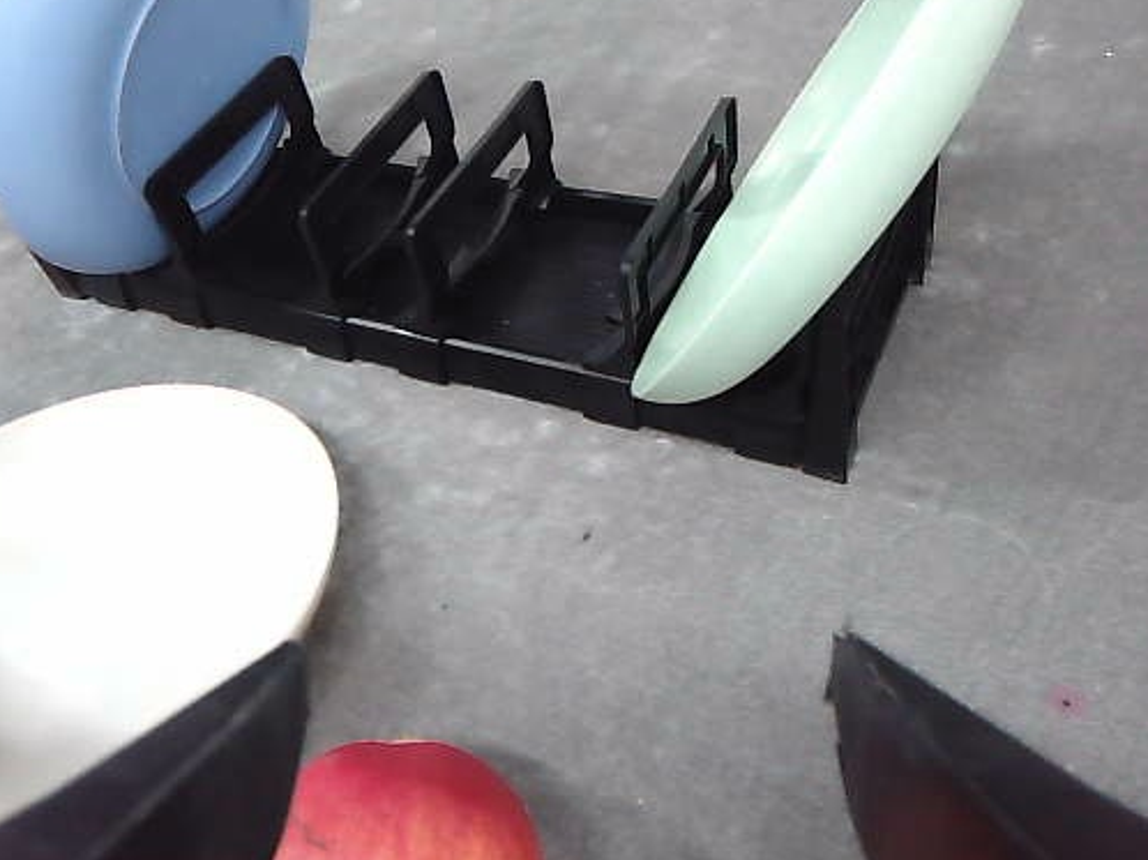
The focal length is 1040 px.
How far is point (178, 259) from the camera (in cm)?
46.3
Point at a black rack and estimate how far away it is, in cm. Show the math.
Position in the image: (446, 270)
Edge pixels: (456, 382), (528, 83)
Apparent size = √((528 - 456)² + (382 - 83)²) = 308 px
Physical size ≈ 12.5 cm
Depth = focal length · physical size / apparent size = 1040 · 12.5 / 308 = 42.2 cm
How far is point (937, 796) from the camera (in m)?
0.10
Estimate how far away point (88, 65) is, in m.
0.38
